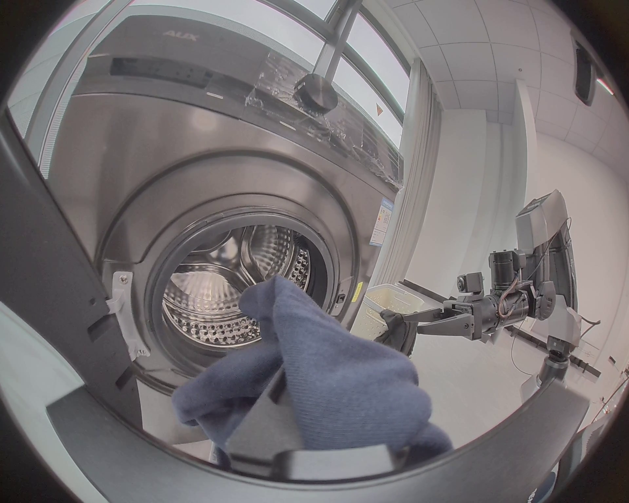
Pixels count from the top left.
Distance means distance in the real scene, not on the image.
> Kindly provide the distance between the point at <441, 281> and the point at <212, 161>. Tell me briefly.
Somewhere around 263.9 cm.
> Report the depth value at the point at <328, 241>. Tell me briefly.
It's 30.0 cm away.
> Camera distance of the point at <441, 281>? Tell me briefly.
Roughly 196.9 cm from the viewpoint.
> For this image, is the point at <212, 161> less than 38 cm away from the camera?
yes
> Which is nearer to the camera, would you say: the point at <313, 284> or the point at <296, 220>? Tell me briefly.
The point at <296, 220> is the nearer one.
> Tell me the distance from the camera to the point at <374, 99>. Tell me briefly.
Estimated at 120.3 cm.
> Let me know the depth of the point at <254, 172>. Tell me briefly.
The camera is 18.6 cm from the point at <254, 172>.
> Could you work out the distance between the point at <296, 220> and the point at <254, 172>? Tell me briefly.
Somewhere around 8.8 cm.
